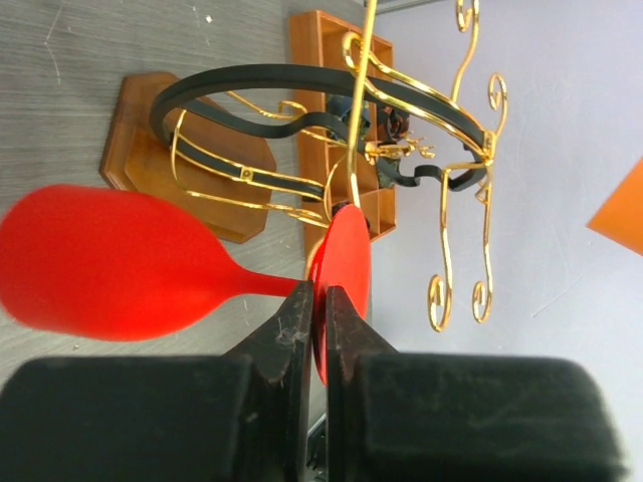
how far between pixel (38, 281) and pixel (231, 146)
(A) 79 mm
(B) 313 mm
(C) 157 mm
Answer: B
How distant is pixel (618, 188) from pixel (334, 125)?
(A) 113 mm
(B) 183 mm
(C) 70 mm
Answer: B
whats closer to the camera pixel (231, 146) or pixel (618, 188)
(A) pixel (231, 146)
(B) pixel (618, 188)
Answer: B
